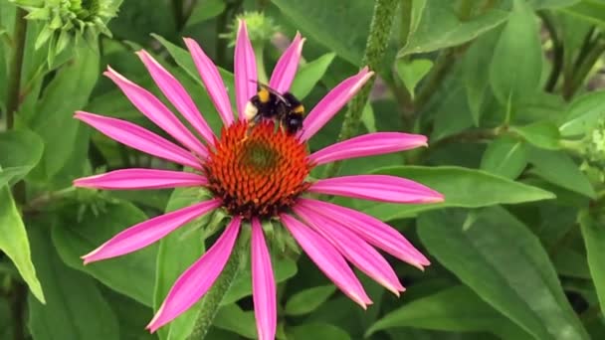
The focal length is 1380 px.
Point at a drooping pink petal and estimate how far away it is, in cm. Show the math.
Pixel: (148, 232)
Edge pixels: (84, 260), (219, 200)
Size in pixels = √((219 − 84)² + (260 − 200)²) = 148 px
Real size ≈ 4.3 cm
Distance = focal length × real size ÷ size in pixels = 1380 × 4.3 ÷ 148 = 40.1 cm
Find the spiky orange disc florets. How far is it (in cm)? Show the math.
Pixel: (257, 169)
Edge pixels: (205, 165), (307, 173)
Size in pixels = √((307 − 205)² + (173 − 165)²) = 102 px
Real size ≈ 3.2 cm
Distance = focal length × real size ÷ size in pixels = 1380 × 3.2 ÷ 102 = 43.3 cm
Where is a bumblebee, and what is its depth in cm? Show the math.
Pixel: (276, 108)
Edge pixels: (249, 100), (302, 117)
Size in pixels = √((302 − 249)² + (117 − 100)²) = 56 px
Real size ≈ 1.8 cm
Distance = focal length × real size ÷ size in pixels = 1380 × 1.8 ÷ 56 = 44.4 cm
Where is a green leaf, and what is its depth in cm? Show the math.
Pixel: (456, 190)
Edge pixels: (364, 210), (549, 192)
Size in pixels = √((549 − 364)² + (210 − 192)²) = 186 px
Real size ≈ 6.4 cm
Distance = focal length × real size ÷ size in pixels = 1380 × 6.4 ÷ 186 = 47.5 cm
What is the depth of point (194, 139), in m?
0.439
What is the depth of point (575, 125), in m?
0.512
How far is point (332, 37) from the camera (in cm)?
54.1
